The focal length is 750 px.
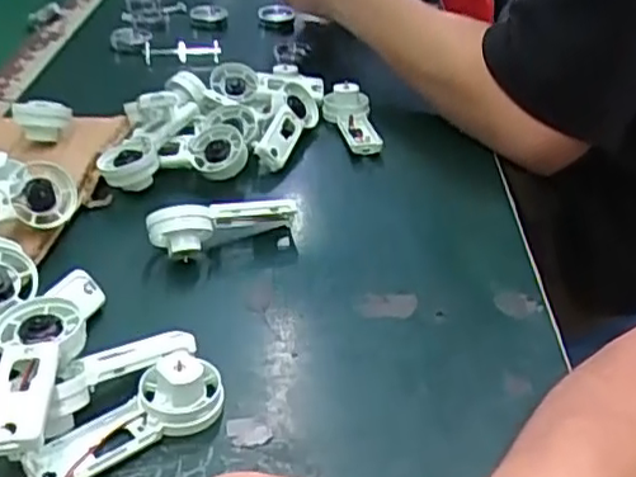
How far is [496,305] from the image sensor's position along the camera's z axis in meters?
0.43

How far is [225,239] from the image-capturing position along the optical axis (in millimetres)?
480

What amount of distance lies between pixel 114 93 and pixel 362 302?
1.442 feet

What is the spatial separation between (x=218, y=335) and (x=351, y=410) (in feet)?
0.28

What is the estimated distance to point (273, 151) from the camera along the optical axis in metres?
0.53

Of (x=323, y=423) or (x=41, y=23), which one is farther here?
(x=41, y=23)

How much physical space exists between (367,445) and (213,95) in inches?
13.07

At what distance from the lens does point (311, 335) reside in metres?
0.41

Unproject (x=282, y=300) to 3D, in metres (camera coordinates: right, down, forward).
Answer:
(-0.020, 0.036, 0.434)

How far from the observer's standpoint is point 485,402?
14.63 inches

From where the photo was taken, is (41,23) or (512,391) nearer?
(512,391)

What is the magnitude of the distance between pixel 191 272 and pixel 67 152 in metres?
0.15

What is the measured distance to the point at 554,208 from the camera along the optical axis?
26.57 inches

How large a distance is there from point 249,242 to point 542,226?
33.7 cm

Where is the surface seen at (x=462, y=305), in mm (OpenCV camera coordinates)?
(84, 39, 429)

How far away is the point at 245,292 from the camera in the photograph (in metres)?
0.44

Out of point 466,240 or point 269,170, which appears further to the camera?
point 269,170

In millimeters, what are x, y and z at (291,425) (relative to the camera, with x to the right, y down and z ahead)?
(-13, 90, 359)

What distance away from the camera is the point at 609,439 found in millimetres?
241

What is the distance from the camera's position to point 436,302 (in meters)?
0.43

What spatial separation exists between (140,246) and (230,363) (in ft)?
0.38

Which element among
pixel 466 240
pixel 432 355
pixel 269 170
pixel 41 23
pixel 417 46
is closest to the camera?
pixel 432 355

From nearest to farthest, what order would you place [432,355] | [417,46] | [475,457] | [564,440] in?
[564,440], [475,457], [432,355], [417,46]
